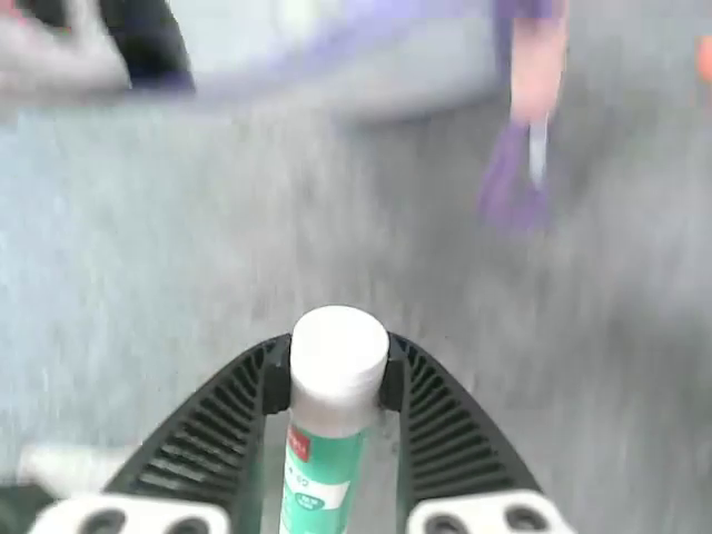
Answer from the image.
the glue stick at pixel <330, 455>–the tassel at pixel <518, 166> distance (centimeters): 22.4
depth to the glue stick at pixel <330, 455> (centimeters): 12.4
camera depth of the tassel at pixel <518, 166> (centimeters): 29.5
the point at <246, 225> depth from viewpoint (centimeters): 34.1
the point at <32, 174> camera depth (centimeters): 41.7
